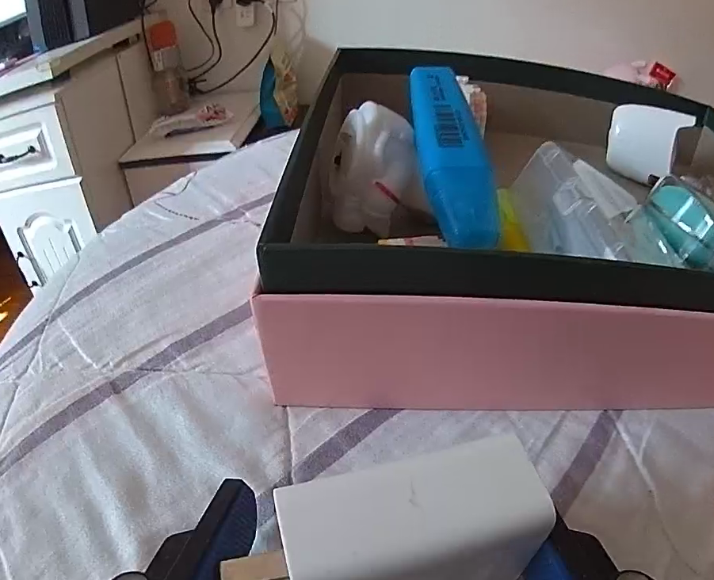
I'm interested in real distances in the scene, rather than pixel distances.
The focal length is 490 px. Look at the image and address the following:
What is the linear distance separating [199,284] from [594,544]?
170 mm

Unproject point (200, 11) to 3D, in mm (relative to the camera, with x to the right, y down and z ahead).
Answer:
(-426, -774, 1131)

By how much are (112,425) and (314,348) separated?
0.241 feet

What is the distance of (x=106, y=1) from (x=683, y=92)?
159.6cm

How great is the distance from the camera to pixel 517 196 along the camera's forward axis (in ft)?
0.630

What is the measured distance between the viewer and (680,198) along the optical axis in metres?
0.190

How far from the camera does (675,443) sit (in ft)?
0.444

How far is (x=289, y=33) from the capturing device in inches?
46.88

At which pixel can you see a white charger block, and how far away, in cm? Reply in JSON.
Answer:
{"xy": [411, 534], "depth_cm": 7.7}

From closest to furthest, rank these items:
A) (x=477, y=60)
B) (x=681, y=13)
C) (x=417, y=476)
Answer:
(x=417, y=476) < (x=477, y=60) < (x=681, y=13)

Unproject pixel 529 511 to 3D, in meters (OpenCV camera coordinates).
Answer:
(0.032, 0.040, 0.080)

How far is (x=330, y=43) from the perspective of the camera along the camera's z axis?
47.47 inches

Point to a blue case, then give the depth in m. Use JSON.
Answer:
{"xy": [452, 156], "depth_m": 0.171}

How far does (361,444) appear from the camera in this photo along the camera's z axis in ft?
0.458

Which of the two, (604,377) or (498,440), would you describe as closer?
(498,440)

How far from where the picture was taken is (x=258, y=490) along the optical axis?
0.126 metres

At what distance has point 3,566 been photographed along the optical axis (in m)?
0.099

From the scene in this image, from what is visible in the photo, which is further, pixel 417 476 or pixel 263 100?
pixel 263 100

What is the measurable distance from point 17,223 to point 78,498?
1117mm
